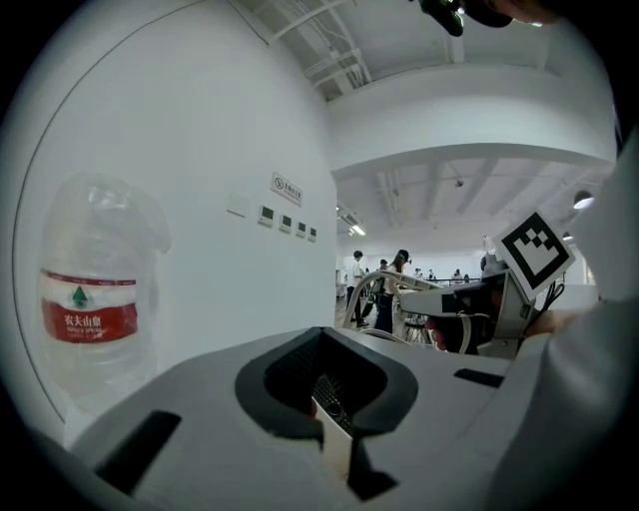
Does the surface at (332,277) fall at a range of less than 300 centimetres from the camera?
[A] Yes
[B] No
[A]
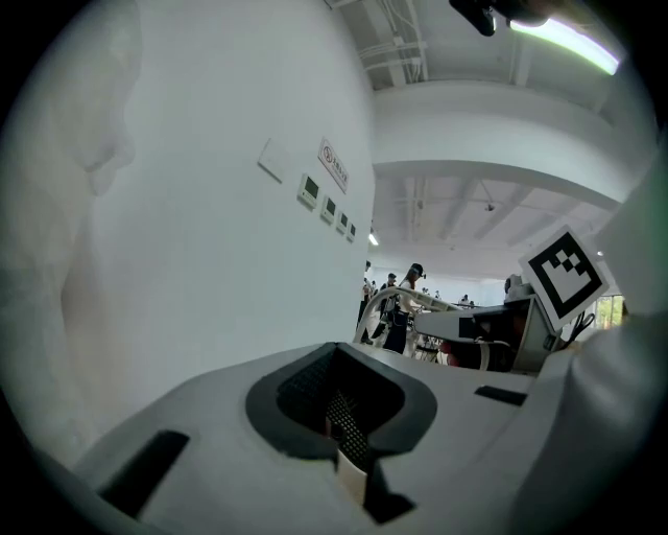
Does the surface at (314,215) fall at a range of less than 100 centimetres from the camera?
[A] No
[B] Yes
[B]
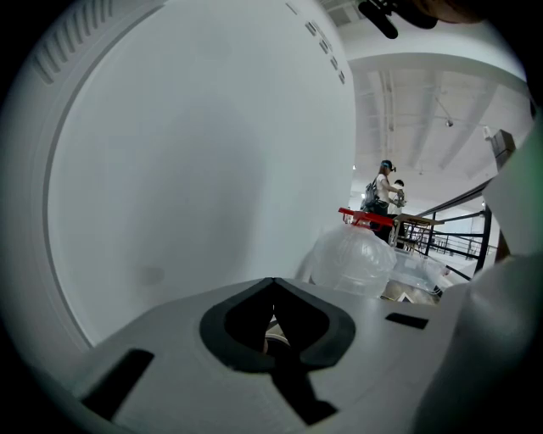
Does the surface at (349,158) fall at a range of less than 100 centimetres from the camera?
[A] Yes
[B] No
[A]
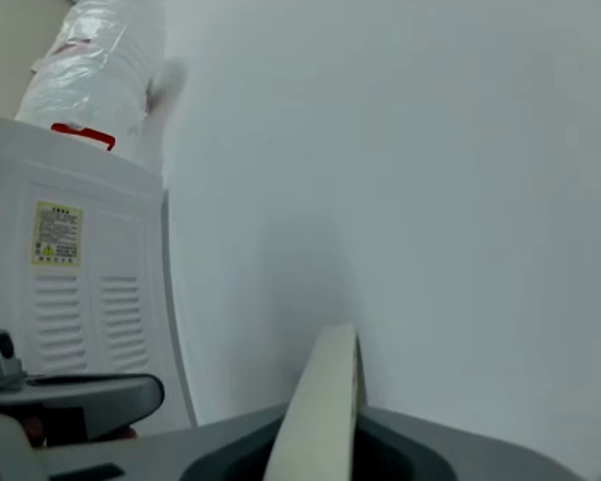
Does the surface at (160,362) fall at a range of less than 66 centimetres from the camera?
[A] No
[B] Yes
[B]
